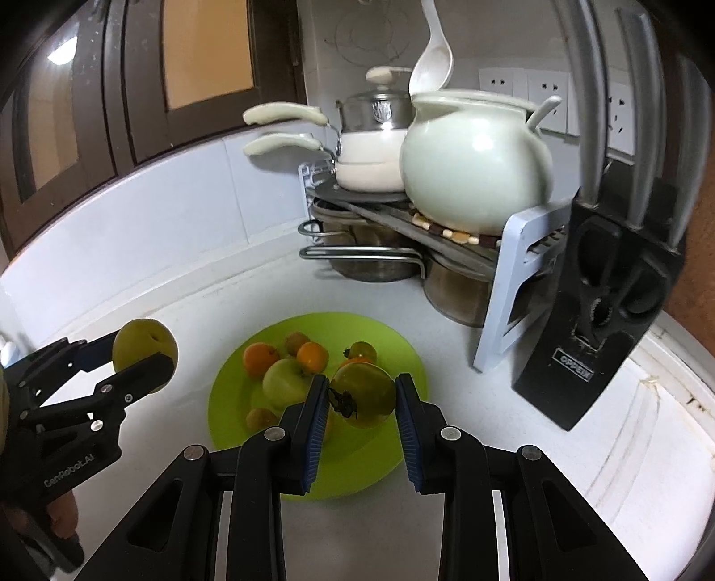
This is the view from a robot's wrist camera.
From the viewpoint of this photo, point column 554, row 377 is 196 mm away.
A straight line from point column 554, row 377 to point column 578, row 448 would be 83 mm long.
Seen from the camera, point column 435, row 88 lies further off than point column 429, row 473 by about 174 mm.
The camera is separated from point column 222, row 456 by 65 mm.
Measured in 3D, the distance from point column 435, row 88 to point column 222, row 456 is 364 mm.
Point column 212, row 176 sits 378 mm from the camera.
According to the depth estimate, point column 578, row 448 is 176 mm from the camera.
